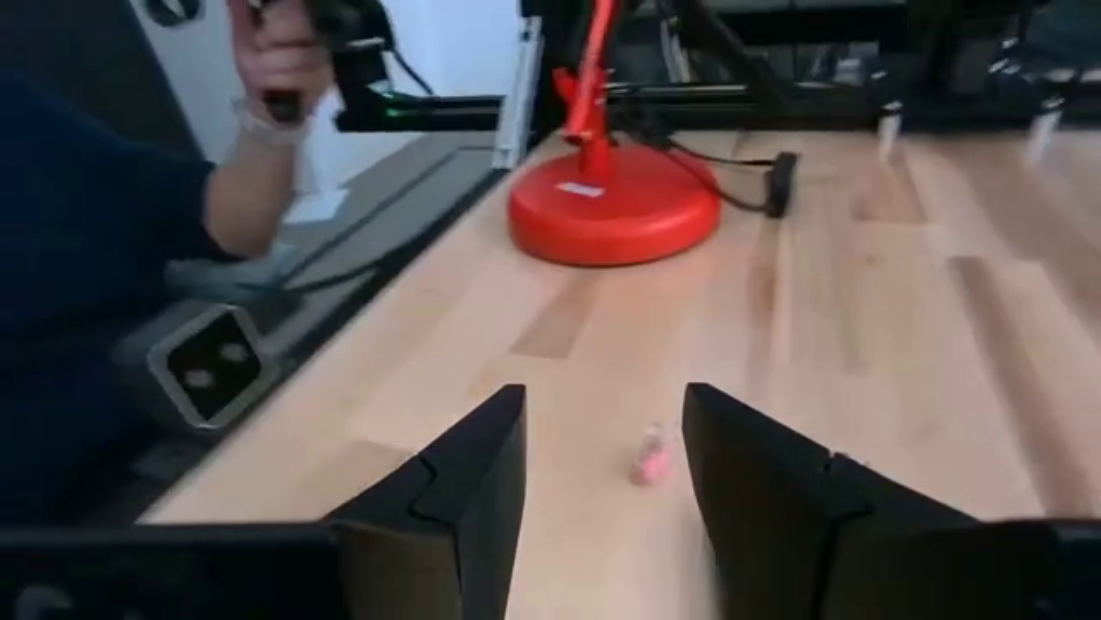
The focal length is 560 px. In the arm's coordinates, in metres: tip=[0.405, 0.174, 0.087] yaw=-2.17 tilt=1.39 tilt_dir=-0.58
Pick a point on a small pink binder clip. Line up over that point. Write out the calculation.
Small pink binder clip: pixel (652, 457)
Spot straight below the gripper: below the image
Offset right in the image ~ 0.014 m
Offset up in the image ~ 0.069 m
Image right, in the arm's axes = (cos(yaw), sin(yaw)) = (cos(-2.17), sin(-2.17)) = (-0.564, -0.826)
Image up, in the arm's axes = (-sin(yaw), cos(yaw)) = (0.826, -0.564)
Move = offset right * image right + offset up * image up = 0.014 * (-0.564, -0.826) + 0.069 * (0.826, -0.564) = (0.049, -0.050) m
Goal = tip + move = (0.405, 0.174) + (0.049, -0.050) = (0.454, 0.124) m
Distance to move = sqrt(0.049**2 + (-0.050)**2) = 0.070 m
Lined up before moving (within 0.02 m)? 0.070 >= 0.02, so no
